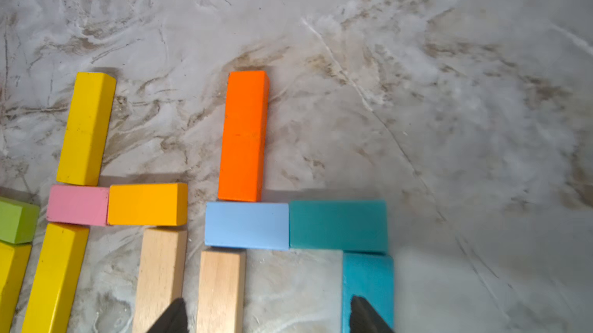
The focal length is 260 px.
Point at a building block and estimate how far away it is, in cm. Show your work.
Position in the image: (243, 133)
Edge pixels: (239, 200), (249, 71)
Size in the image = sqrt((249 - 239)^2 + (200 - 71)^2) = 129 px
Physical size: about 8.8 cm
Depth = focal length * physical size / size in the image = 260 * 8.8 / 129 = 17.7 cm
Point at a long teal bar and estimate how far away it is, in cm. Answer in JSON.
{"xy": [366, 278], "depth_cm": 15.7}
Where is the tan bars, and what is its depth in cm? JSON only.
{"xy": [221, 294], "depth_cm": 17.5}
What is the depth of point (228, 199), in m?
0.184
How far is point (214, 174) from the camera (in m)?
0.203
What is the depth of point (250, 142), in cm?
18.4
